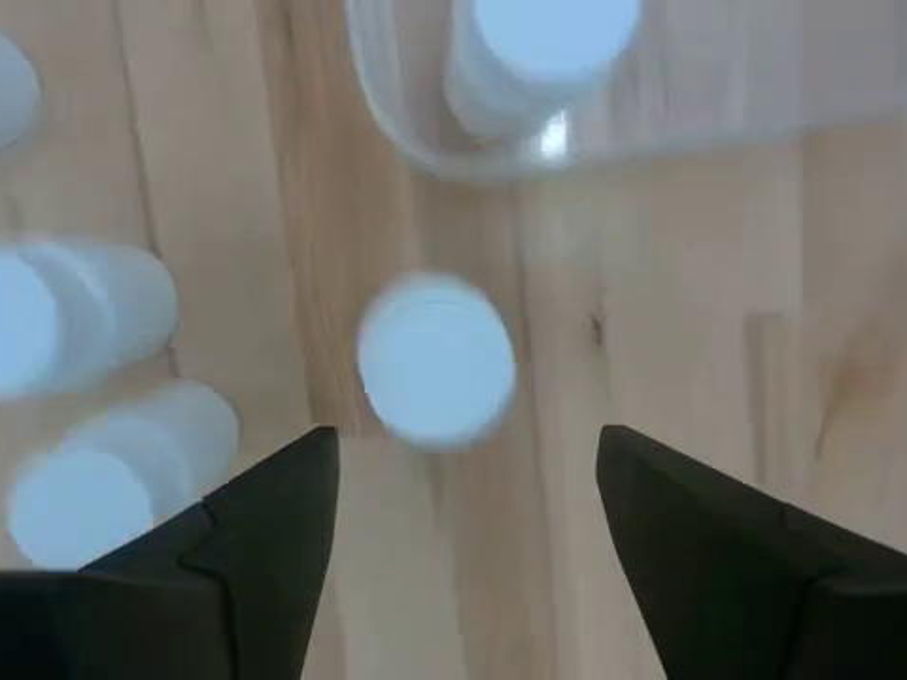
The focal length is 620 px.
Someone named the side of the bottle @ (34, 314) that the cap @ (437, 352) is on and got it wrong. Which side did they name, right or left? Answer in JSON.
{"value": "left"}
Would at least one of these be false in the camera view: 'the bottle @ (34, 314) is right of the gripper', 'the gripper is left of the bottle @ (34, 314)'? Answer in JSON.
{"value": "yes"}
